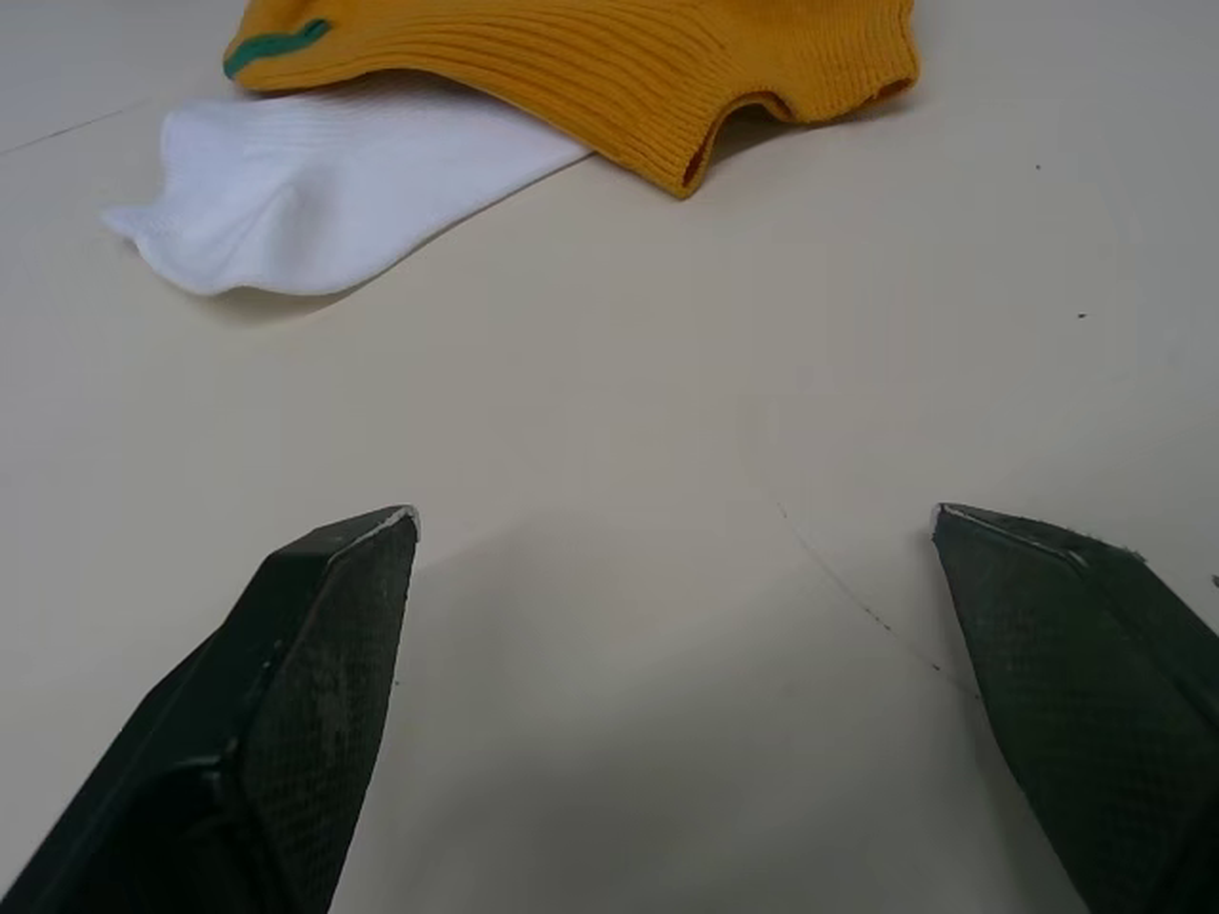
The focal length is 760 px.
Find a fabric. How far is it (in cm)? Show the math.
Location: (298, 195)
Edge pixels: (106, 220), (586, 149)
Span in pixels = √((586 − 106)² + (220 − 149)²) = 485 px
Physical span ≈ 12.7 cm
Depth = focal length × physical span / span in pixels = 760 × 12.7 / 485 = 19.9 cm
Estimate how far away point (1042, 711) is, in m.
0.08
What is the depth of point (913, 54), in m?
0.17
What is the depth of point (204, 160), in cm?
20.3
